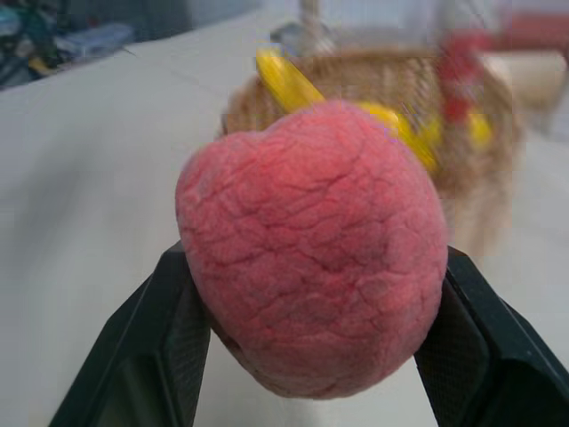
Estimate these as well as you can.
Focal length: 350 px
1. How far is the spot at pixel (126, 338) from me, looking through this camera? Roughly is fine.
6 cm.
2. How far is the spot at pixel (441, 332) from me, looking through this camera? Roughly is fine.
7 cm.
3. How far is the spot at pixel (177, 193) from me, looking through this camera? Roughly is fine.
7 cm.
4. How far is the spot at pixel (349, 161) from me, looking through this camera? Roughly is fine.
6 cm.
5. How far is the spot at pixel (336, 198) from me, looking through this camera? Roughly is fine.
6 cm.
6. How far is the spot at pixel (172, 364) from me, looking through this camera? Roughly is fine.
6 cm.
